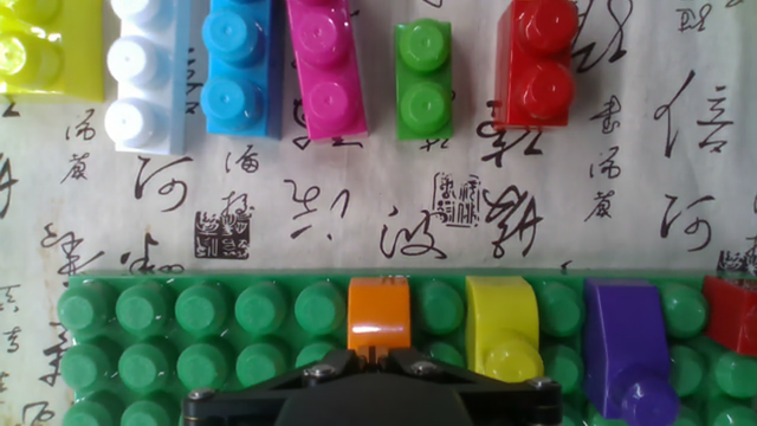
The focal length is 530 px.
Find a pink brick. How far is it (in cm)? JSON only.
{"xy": [324, 40], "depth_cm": 25.3}
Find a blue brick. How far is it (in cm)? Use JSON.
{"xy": [243, 28], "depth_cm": 25.3}
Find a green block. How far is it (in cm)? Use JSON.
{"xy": [421, 36], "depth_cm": 27.1}
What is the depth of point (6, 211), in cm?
31.5
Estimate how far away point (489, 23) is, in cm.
30.7
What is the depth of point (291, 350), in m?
0.295
